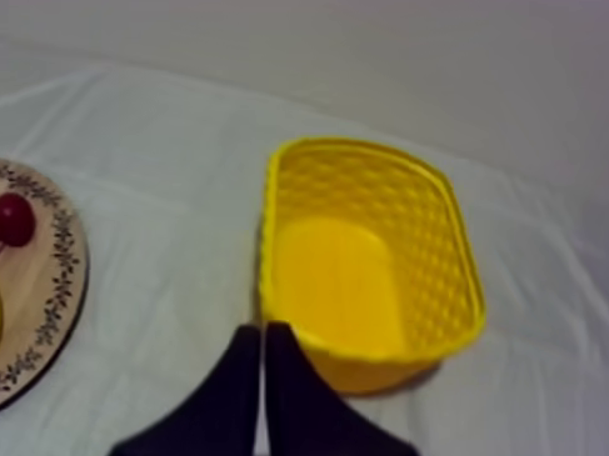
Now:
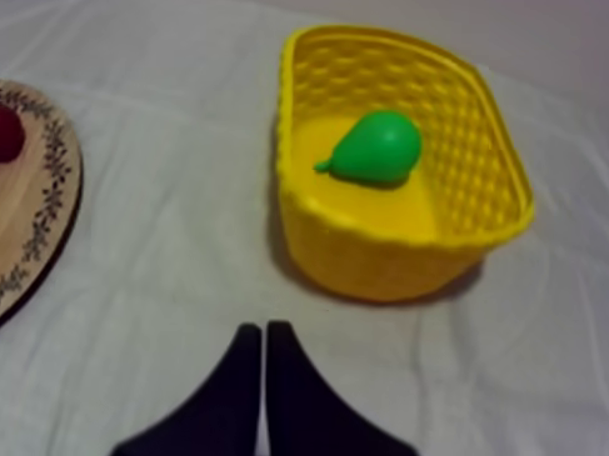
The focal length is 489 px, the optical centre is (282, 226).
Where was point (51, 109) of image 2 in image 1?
[60, 198]
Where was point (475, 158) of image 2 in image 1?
[440, 262]
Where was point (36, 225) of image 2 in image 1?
[48, 311]
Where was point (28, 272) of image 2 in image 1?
[41, 355]
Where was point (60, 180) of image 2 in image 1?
[69, 270]
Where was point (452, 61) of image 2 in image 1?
[425, 171]
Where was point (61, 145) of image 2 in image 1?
[69, 236]
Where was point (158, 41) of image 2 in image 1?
[157, 130]
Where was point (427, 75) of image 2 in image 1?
[400, 180]
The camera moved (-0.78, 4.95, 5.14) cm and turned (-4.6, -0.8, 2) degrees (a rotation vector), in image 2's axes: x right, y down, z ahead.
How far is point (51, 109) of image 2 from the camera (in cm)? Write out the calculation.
Same point in image 1: (60, 198)
Lens distortion: too large to triangulate
Depth ≈ 40.0 cm
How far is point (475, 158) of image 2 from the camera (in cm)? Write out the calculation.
Same point in image 1: (440, 262)
Lens distortion: too large to triangulate
Depth ≈ 36.6 cm
